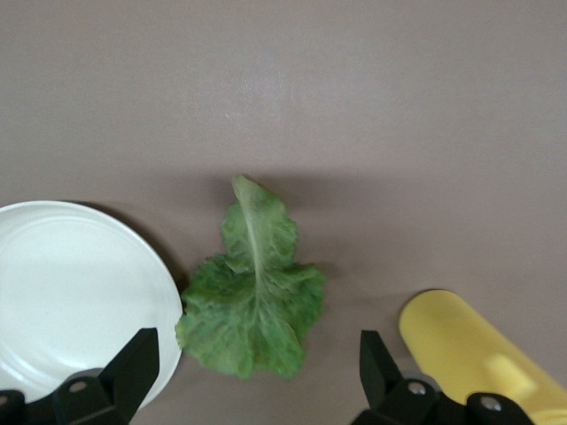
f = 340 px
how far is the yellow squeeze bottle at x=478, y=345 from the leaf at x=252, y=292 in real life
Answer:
~6.5 in
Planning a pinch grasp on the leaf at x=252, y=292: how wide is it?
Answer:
I'd estimate 4.4 in.
